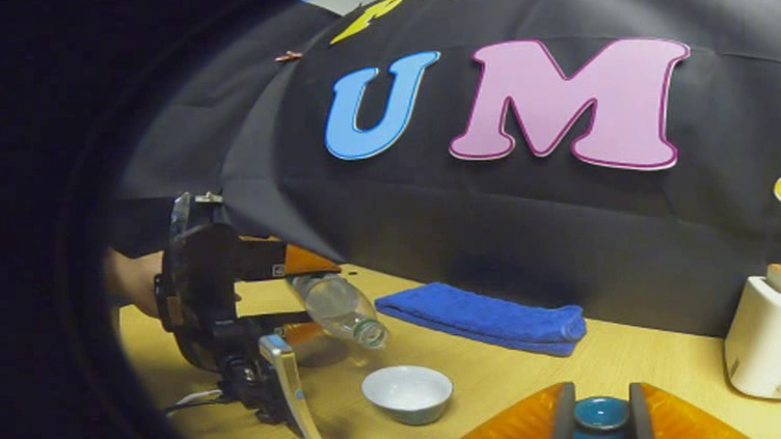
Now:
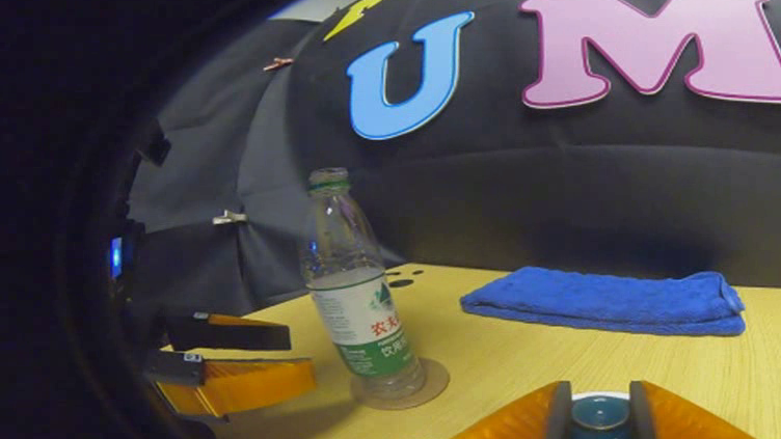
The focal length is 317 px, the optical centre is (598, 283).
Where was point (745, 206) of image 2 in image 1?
[604, 254]
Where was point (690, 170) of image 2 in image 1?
[561, 222]
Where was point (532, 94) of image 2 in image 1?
[456, 145]
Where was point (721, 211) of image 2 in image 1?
[583, 257]
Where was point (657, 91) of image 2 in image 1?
[547, 154]
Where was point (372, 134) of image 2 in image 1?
[338, 152]
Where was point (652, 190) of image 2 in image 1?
[530, 235]
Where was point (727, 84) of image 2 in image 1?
[605, 151]
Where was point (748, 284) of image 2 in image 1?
[604, 319]
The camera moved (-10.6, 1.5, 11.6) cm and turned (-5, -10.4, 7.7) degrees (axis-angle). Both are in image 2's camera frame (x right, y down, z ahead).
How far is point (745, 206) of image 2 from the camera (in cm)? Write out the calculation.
In image 1: (604, 254)
Lens distortion: too large to triangulate
Estimated depth: about 37.2 cm
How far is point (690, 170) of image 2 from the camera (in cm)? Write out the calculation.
In image 1: (561, 222)
Lens distortion: too large to triangulate
Estimated depth: about 36.9 cm
